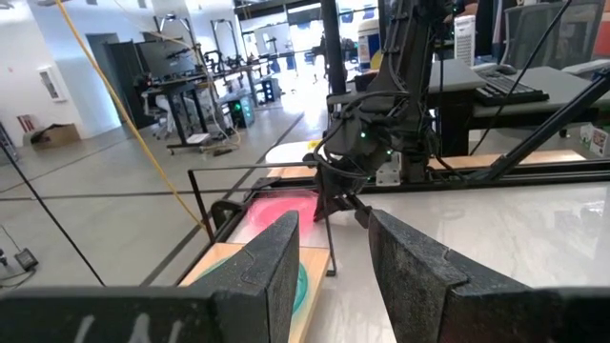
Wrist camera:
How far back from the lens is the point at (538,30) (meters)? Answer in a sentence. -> Relative to the camera, the point at (538,30) sits at a depth of 2.43 m.
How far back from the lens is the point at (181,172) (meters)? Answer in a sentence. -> Relative to the camera, the point at (181,172) sits at a depth of 3.53 m.
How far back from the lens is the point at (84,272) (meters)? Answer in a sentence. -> Relative to the camera, the point at (84,272) sits at a depth of 2.03 m.
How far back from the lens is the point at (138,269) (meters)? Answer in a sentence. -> Relative to the camera, the point at (138,269) sits at a depth of 1.97 m.
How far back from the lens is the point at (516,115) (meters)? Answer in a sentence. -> Relative to the camera, the point at (516,115) sits at a depth of 0.84 m.
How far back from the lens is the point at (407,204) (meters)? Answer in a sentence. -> Relative to the camera, the point at (407,204) sits at a depth of 0.61 m.
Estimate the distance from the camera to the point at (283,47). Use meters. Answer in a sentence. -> Along the camera's viewing axis, the point at (283,47) is 4.90 m out.
